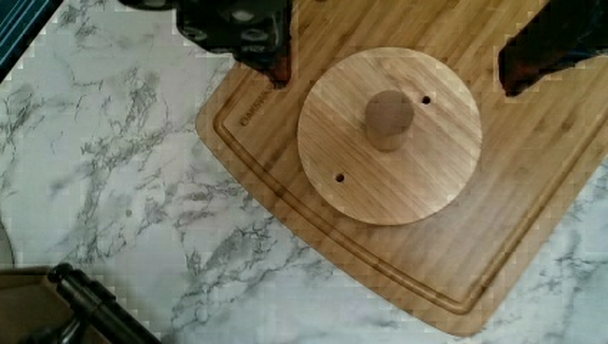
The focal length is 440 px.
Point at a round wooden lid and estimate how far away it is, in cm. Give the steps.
Position in the image: (389, 185)
Edge pixels: (297, 136), (481, 136)
Apparent size = 481 − 297 = 184 px
True size ≈ 14.1 cm
Distance = focal length × true size / apparent size = 440 × 14.1 / 184 = 33.7 cm
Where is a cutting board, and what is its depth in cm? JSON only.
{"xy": [442, 264], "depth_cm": 35.2}
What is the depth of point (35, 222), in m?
0.43
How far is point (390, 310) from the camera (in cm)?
36.7
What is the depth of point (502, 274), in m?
0.34
